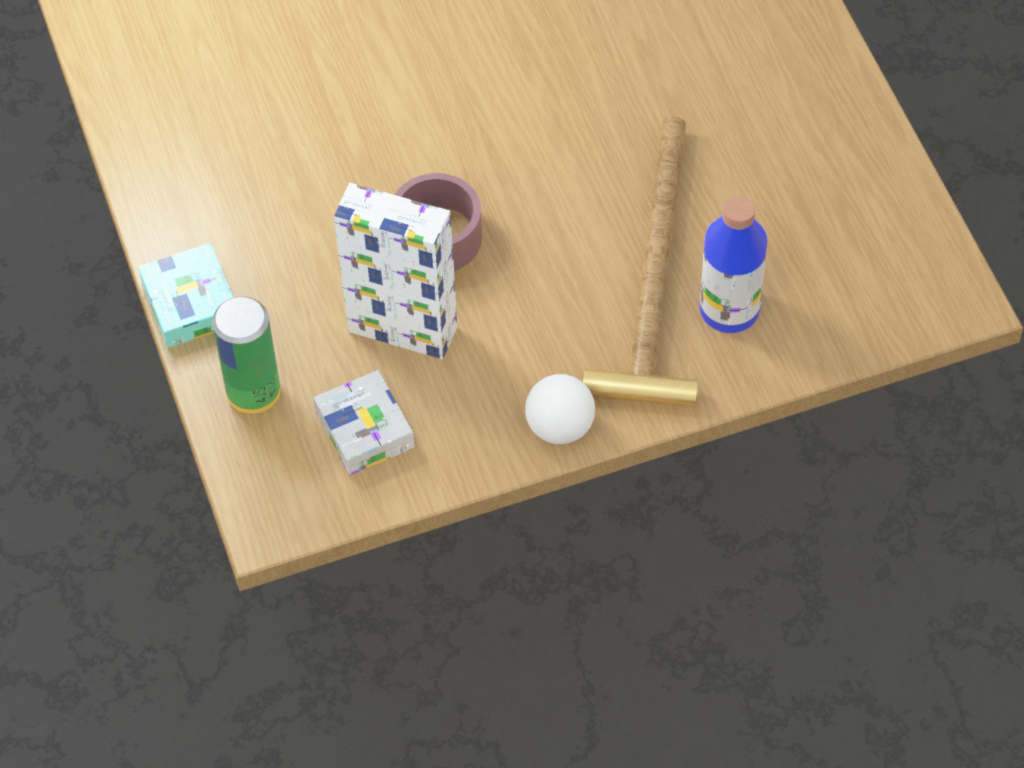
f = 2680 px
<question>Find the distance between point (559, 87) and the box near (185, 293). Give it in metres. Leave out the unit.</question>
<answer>0.46</answer>
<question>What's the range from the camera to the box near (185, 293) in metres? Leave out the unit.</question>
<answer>2.64</answer>
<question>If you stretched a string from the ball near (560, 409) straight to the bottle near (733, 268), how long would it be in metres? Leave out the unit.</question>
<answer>0.21</answer>
